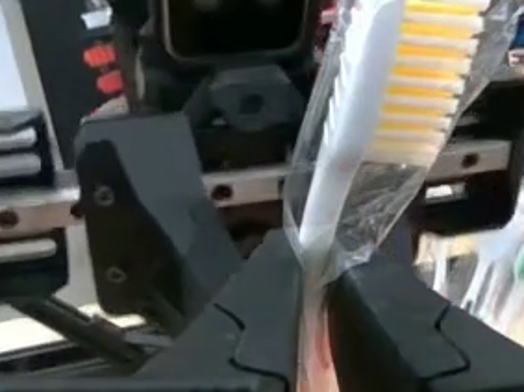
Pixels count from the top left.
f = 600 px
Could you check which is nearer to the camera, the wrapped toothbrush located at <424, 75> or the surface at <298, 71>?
The wrapped toothbrush located at <424, 75>
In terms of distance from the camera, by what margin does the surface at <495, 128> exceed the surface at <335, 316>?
9.7 centimeters
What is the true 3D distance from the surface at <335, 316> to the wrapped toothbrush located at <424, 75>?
3.9 centimeters
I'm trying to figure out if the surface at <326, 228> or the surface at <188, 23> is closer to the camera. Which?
The surface at <326, 228>
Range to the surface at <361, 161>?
7.7 centimeters
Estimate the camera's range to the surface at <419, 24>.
7.1 centimeters
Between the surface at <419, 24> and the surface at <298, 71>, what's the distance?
11.9 centimeters
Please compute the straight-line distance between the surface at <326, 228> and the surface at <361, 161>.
1.2 centimeters
